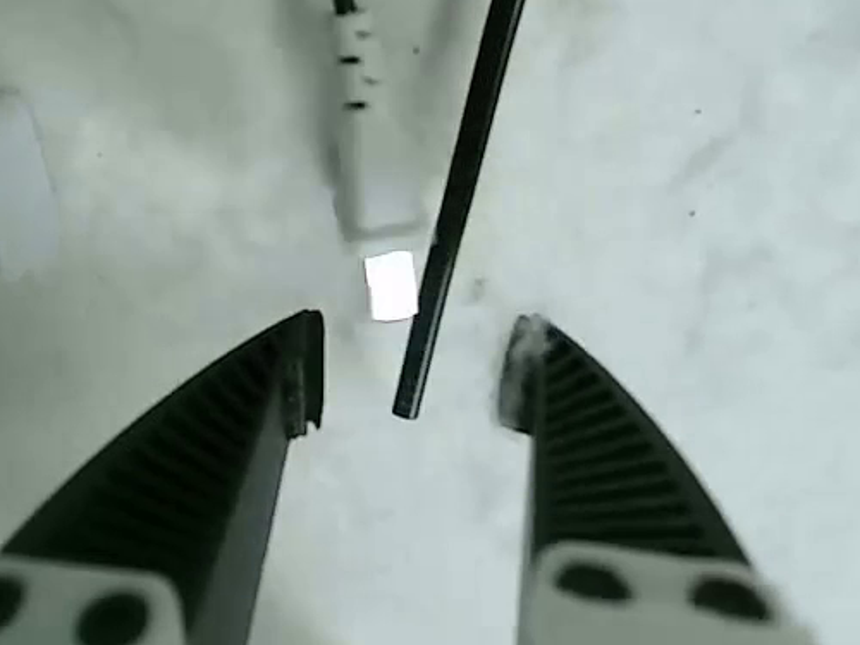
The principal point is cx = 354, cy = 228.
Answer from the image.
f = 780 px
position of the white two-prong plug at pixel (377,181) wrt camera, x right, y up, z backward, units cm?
(0.4, 0.9, -14.9)

